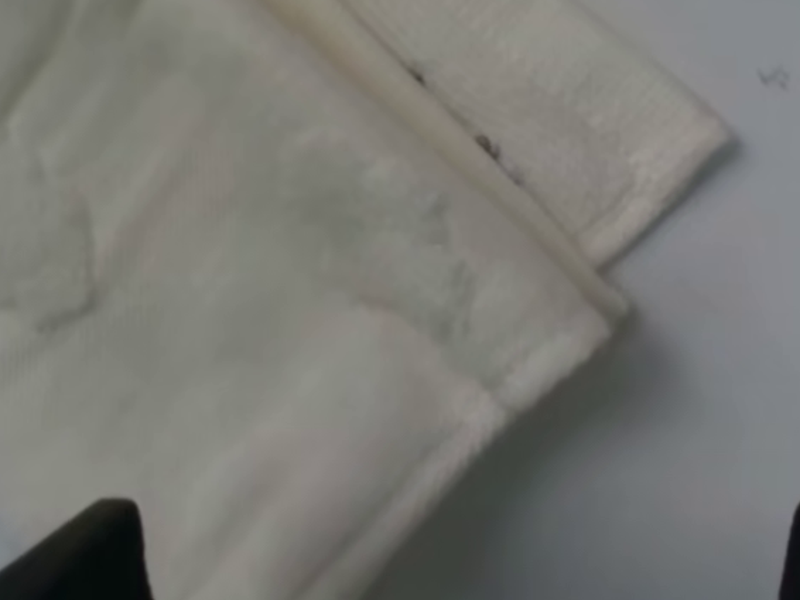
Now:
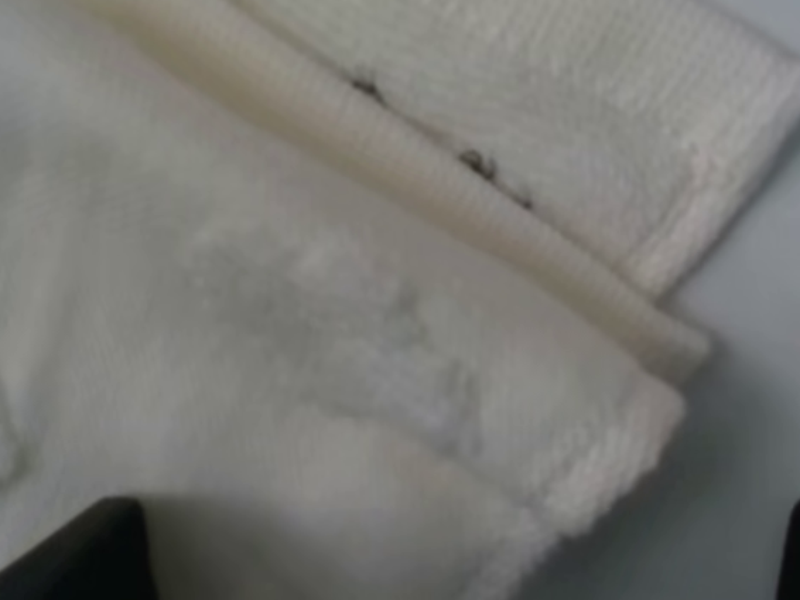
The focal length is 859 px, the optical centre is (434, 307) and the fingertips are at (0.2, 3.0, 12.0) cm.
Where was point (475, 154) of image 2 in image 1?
[486, 140]
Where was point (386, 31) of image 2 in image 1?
[440, 41]
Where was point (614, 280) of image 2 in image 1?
[569, 246]
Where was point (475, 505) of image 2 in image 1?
[447, 389]
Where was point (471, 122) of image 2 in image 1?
[487, 116]
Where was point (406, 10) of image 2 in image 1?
[457, 29]
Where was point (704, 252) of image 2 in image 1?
[634, 240]
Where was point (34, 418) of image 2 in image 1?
[110, 268]
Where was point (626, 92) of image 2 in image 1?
[598, 117]
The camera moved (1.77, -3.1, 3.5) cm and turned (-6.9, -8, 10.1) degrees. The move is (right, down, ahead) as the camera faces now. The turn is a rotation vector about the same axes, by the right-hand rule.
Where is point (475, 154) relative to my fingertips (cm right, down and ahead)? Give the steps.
Match in image 1: (486, 140)
Lens distortion: small
Without the rotation = (486, 140) rotated by (6.9, 8, -10.1) degrees = (570, 8)
Shift in y = 8 - 154 = -146 px
Pixels from centre = 8 - 307 = -299 px
Depth = (focal length × move down - pixels from centre × move ahead) / shift = (859 × (-3.1) - (-299) × 3.5) / (-146) = (-2662.9 - (-1046.5)) / (-146) = -1616.4 / (-146) = 11.1 cm
Right of the camera = (x - centre x) × depth / focal length = (475 - 434) × 11.1 / 859 = 0.5 cm
Down from the camera = (y - centre y) × depth / focal length = (154 - 307) × 11.1 / 859 = -2.0 cm
Offset = (right, down, depth) - fingertips = (0.5, -2.0, 11.1) - (0.2, 3.0, 12.0) = (0.3, -5.0, -0.9) cm
Between the fingers? no
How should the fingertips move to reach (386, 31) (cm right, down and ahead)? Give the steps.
Match in image 1: (440, 41)
Lens distortion: small
Without the rotation = (440, 41) rotated by (6.9, 8, -10.1) degrees = (504, -87)
Shift in x = 504 - 386 = 118 px
Pixels from centre = 504 - 434 = 70 px
Depth = (focal length × move right - pixels from centre × move ahead) / shift = (859 × 1.77 - 70 × 3.5) / 118 = (1520.43 - 245) / 118 = 1275.43 / 118 = 10.8 cm
Right of the camera = (x - centre x) × depth / focal length = (386 - 434) × 10.8 / 859 = -0.6 cm
Down from the camera = (y - centre y) × depth / focal length = (31 - 307) × 10.8 / 859 = -3.5 cm
Offset = (right, down, depth) - fingertips = (-0.6, -3.5, 10.8) - (0.2, 3.0, 12.0) = (-0.8, -6.5, -1.2) cm
Between the fingers? no
